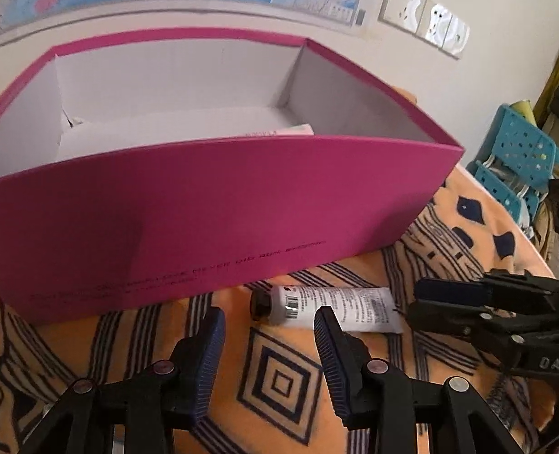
Comparing the spot at (338,336) with the spot at (163,309), the nearer to the camera is the spot at (338,336).
The spot at (117,98) and the spot at (292,45) are 21.0 cm apart.
The actual distance between the spot at (163,309) and the spot at (306,336) is close to 8.6 cm.
The spot at (357,422) sits 6.2 cm from the camera.
The segment joining the spot at (338,336) and the spot at (357,422) has a length of 3.4 cm.
Of the spot at (306,336) and the spot at (292,45), the more remote from the camera is the spot at (292,45).
